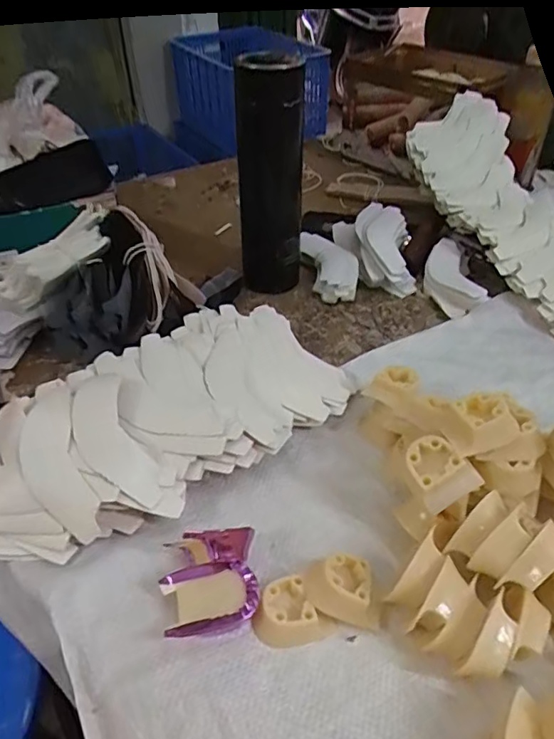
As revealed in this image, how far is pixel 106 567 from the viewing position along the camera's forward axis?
343 millimetres

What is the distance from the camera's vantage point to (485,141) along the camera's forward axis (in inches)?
26.55

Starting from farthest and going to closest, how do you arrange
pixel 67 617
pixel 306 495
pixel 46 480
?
1. pixel 306 495
2. pixel 46 480
3. pixel 67 617

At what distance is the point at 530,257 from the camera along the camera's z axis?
1.889ft

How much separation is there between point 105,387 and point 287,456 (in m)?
0.14

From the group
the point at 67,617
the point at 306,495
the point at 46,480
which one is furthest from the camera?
the point at 306,495

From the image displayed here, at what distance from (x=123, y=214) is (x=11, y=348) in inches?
7.06

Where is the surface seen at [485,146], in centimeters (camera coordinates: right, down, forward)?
(25.8, -27.6, 67.4)

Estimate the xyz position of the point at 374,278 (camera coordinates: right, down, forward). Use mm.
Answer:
(108, -101, 608)

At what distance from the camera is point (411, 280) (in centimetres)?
61.0

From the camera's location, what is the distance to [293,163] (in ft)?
1.84

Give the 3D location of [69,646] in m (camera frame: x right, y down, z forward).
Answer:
(-0.117, 0.156, 0.308)

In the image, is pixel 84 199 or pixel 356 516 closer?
pixel 356 516

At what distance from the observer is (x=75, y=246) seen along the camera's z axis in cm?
53.8

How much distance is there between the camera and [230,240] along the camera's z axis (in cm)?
74.0

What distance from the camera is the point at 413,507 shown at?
0.36 m

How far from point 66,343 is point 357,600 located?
1.094 ft

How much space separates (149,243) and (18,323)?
146mm

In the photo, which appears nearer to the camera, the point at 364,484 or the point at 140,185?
the point at 364,484

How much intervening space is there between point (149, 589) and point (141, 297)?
28.0 centimetres

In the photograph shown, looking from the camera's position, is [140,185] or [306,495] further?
[140,185]

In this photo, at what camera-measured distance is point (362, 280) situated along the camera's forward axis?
620 mm

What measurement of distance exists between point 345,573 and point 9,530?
8.48 inches
